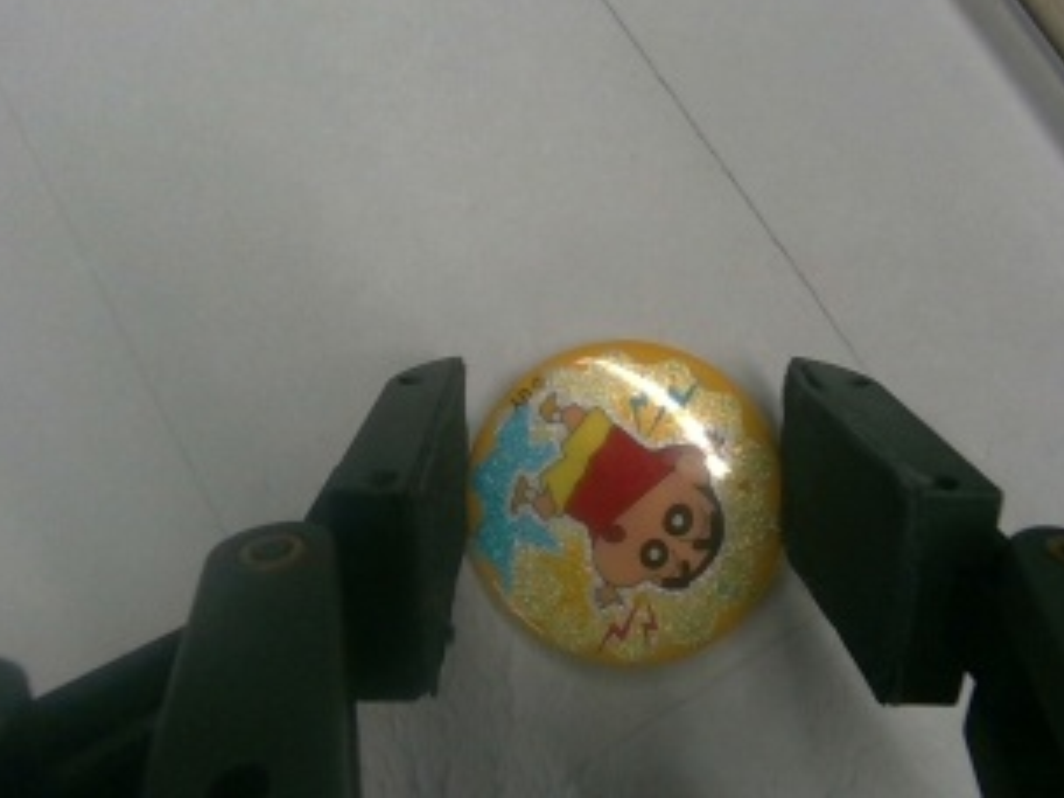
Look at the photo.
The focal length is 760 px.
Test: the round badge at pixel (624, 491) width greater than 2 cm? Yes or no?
yes

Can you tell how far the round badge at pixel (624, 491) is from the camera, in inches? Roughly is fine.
3 in or so.

